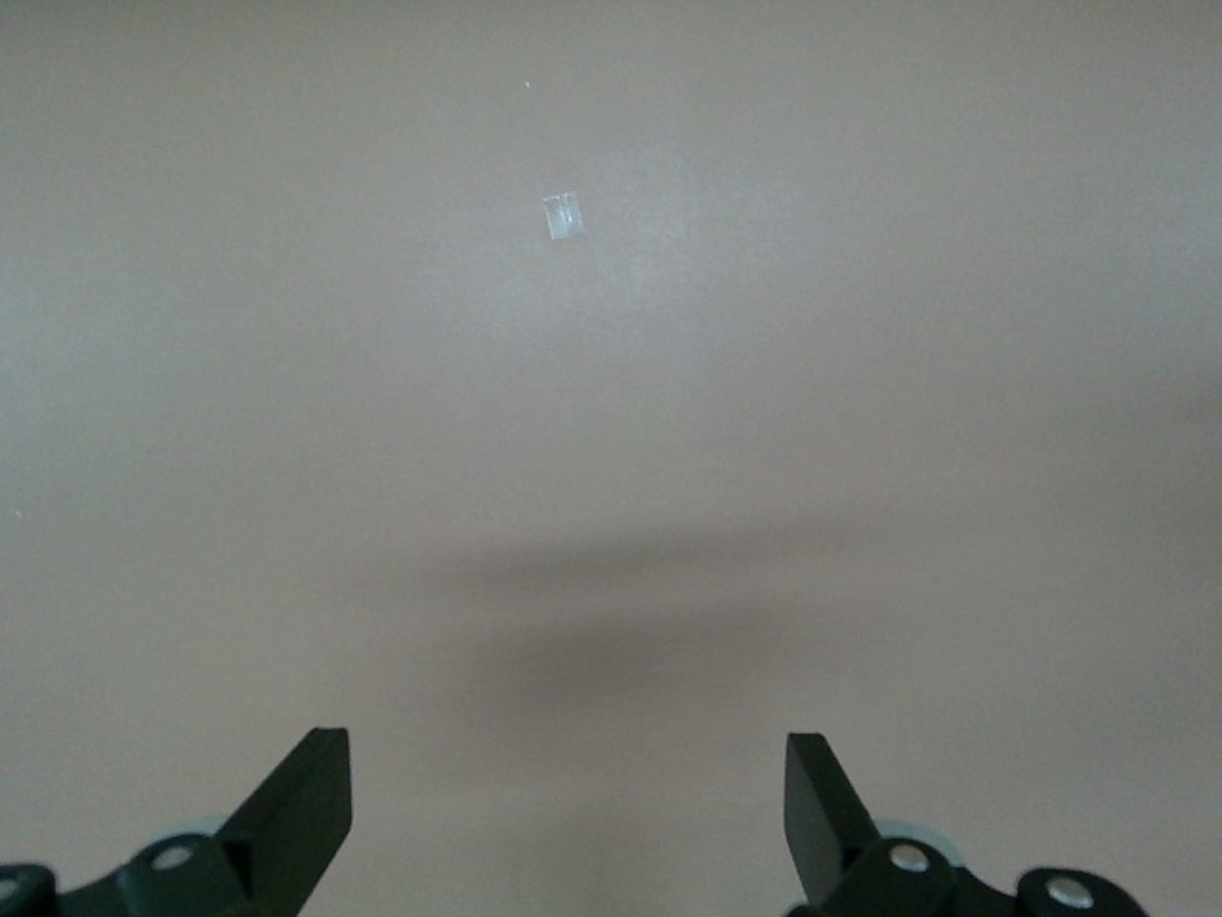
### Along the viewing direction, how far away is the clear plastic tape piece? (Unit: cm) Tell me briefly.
The estimated depth of the clear plastic tape piece from the camera is 53cm.

